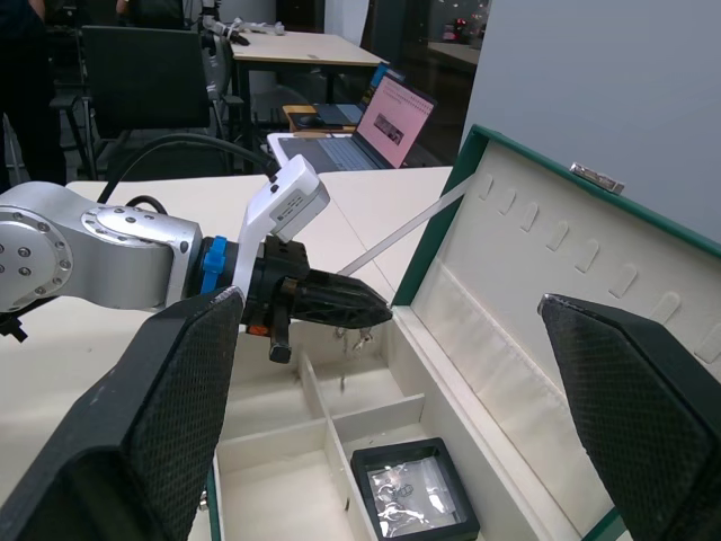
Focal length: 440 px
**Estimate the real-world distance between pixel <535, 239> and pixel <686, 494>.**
It's about 24.1 cm.

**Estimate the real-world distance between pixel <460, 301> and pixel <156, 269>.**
It's about 21.6 cm.

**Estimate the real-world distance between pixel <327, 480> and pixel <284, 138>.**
It's about 120.1 cm.

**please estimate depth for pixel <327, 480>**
30.6 cm or so.

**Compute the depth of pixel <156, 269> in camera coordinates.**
About 24.6 cm.

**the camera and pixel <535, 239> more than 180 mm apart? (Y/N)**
Y.

